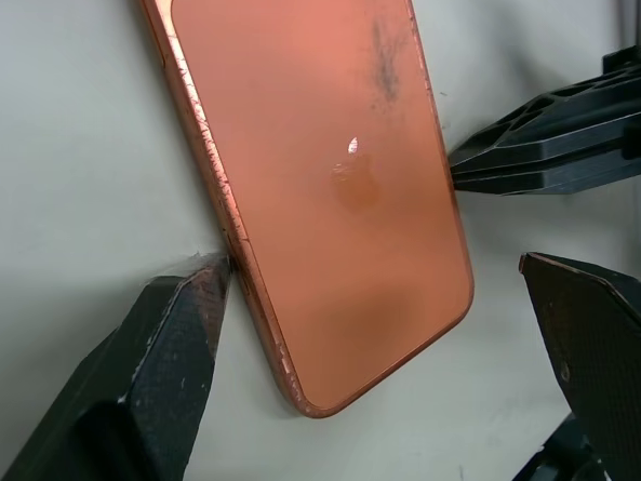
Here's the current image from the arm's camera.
**Is the gap between the camera and point (361,18) smaller than 20 centimeters?**
Yes.

**Give an estimate of the distance between point (442,252) and the phone seen at (320,182). Use centimetres. No need to be exact. Use a full sentence.**
distance from point (442,252) to the phone seen at (320,182) is roughly 5 centimeters

**Camera distance of the phone seen at (320,182) (centimetres)? No need to be exact. Use a full sentence.**
Relative to the camera, the phone seen at (320,182) sits at a depth of 10 centimeters.

**If you stretched a string from point (324,227) straight to point (466,278), how long would it be (centimetres)? No need to be exact. Use a full sentence.**
A straight line from point (324,227) to point (466,278) would be 6 centimeters long.

